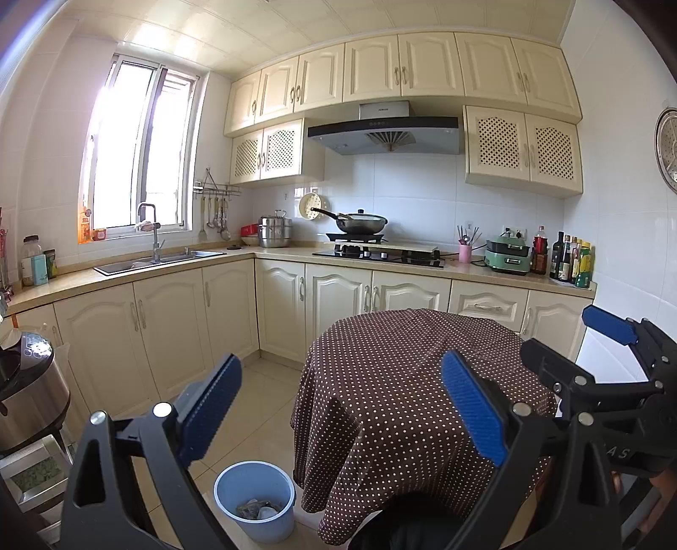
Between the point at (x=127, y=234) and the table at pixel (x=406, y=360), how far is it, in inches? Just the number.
69.3
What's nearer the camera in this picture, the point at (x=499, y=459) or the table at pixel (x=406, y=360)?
point at (x=499, y=459)
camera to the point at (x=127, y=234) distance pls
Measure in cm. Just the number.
125.2
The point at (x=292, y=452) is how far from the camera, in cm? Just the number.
99.6
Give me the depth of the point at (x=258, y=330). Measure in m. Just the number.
1.780
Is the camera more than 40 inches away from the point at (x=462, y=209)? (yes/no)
yes
